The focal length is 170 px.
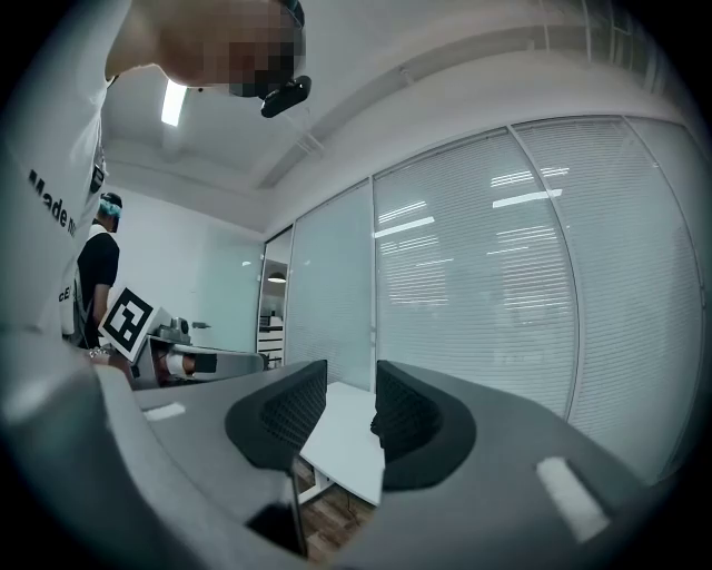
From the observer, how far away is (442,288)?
3.027 ft

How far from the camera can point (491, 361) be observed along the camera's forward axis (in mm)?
687

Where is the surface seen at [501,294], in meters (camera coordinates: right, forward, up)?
(0.758, 0.718, -0.058)

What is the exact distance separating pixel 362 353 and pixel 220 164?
3760 mm

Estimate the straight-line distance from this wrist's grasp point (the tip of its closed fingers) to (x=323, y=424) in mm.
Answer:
957

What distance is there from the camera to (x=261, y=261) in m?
2.66

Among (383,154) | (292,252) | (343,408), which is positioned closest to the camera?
(343,408)

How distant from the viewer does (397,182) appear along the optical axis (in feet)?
4.04

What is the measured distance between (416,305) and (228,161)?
3.68 meters

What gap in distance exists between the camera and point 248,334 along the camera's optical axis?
7.835 ft

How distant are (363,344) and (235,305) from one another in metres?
2.26

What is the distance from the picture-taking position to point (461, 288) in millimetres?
855

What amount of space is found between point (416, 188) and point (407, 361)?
3.961 feet

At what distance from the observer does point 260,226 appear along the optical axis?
8.890 ft

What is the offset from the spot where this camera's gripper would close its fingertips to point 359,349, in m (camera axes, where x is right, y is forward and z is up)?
(0.035, 1.089, -0.433)

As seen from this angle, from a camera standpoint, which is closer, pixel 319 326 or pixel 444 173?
pixel 444 173

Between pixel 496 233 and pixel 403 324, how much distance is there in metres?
0.78

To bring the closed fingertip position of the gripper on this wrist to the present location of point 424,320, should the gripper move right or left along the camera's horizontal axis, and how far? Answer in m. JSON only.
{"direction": "right", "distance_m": 0.417}

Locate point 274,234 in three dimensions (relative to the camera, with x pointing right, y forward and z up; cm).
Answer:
(-128.6, 243.8, 77.2)

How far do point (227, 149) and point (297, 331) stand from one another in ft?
10.39

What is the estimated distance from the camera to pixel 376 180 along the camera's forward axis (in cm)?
136.6

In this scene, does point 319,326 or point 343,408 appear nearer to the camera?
point 343,408

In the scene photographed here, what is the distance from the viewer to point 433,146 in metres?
1.03

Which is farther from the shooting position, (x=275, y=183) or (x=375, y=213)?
(x=275, y=183)

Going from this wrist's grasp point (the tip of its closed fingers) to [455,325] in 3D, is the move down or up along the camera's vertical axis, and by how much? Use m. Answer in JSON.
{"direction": "down", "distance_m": 0.182}

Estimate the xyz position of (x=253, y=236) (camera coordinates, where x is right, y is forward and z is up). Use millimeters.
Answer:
(-1779, 2590, 810)

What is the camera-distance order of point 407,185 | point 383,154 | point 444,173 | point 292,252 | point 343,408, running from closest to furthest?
point 343,408, point 444,173, point 407,185, point 383,154, point 292,252
